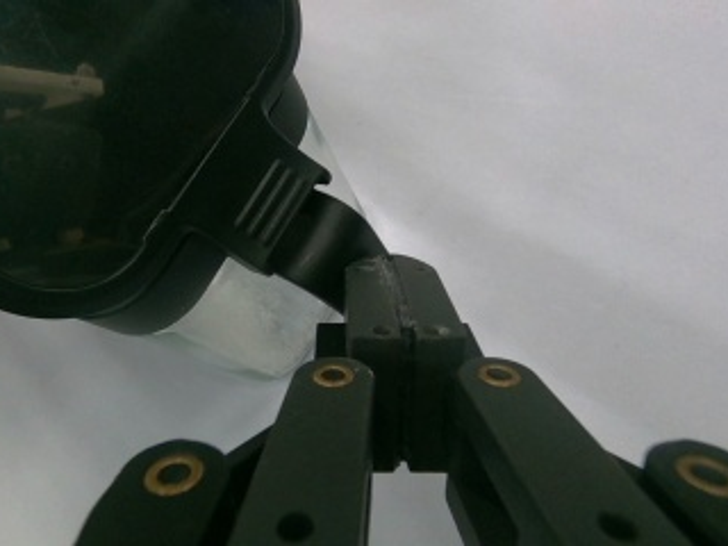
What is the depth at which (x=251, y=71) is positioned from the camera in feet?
0.288

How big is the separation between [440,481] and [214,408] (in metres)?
0.080

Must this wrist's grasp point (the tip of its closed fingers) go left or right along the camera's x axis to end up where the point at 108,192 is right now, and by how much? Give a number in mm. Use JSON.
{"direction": "left", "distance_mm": 50}

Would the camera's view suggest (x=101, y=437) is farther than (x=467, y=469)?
Yes

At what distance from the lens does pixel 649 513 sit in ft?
0.153

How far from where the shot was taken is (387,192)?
0.183 meters

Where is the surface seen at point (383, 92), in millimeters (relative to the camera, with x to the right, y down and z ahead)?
(8, -74, 201)

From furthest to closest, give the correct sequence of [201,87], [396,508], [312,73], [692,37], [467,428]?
[312,73] → [692,37] → [396,508] → [201,87] → [467,428]

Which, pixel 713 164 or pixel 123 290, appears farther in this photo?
pixel 713 164

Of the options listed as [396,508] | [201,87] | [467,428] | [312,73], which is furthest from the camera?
[312,73]

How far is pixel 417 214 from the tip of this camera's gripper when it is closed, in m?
0.071

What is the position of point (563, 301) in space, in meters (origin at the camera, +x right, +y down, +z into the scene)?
(0.060, 0.009, 0.151)

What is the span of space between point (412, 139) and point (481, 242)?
0.050m

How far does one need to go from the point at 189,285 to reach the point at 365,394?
0.169ft

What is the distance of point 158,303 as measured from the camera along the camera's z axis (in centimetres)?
9.6

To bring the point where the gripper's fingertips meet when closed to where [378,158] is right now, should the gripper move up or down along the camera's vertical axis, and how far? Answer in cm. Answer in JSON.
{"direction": "up", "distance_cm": 5.0}

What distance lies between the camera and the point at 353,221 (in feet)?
0.285

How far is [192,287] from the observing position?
99 mm

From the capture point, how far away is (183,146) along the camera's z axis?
88mm

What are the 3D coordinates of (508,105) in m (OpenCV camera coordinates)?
(0.053, -0.061, 0.182)

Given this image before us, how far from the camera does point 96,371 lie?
19.0 cm

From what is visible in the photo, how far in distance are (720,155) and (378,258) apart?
12.6 centimetres

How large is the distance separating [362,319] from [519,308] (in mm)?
92

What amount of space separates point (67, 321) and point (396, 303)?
0.179 meters

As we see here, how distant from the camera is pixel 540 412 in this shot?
61 mm

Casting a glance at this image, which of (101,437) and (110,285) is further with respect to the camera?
(101,437)

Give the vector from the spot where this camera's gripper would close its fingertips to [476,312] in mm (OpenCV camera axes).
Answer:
(31, 6, 45)
